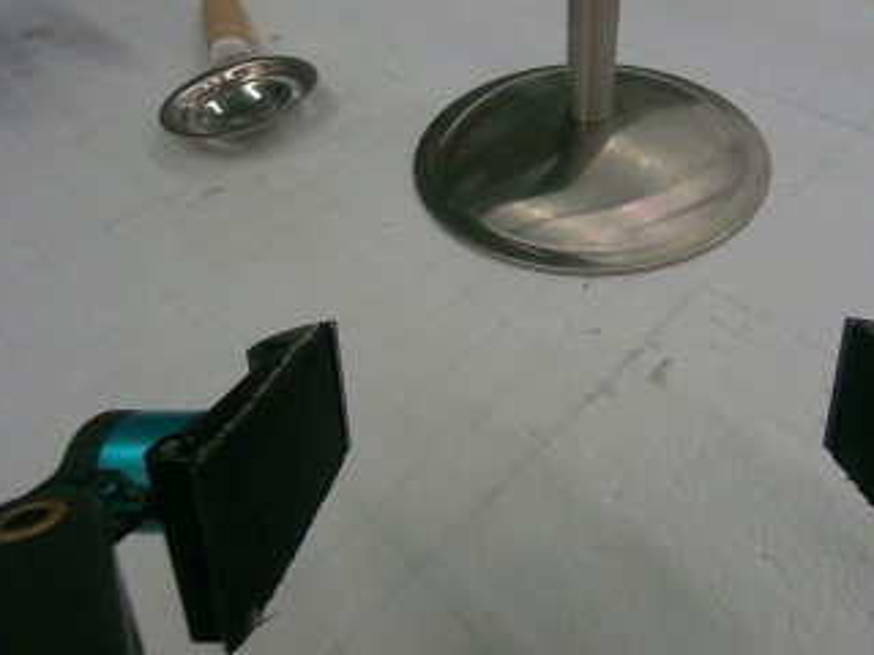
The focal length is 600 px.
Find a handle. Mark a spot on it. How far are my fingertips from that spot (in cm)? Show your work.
Where the fingertips would meet: at (570, 361), depth ≈ 11.2 cm
Handle: at (233, 34), depth ≈ 32.3 cm
Forward = object depth - fingertip depth = 32.3 - 11.2 = 21.1 cm
Right of the fingertips ≈ -16.8 cm
Down from the fingertips ≈ -16.7 cm
Straight-line distance = √(forward² + right² + down²) = √(21.1² + (-16.8)² + (-16.7)²) = 31.7 cm
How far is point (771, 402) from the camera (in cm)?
16.5
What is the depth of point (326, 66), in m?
0.317
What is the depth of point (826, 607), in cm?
13.0
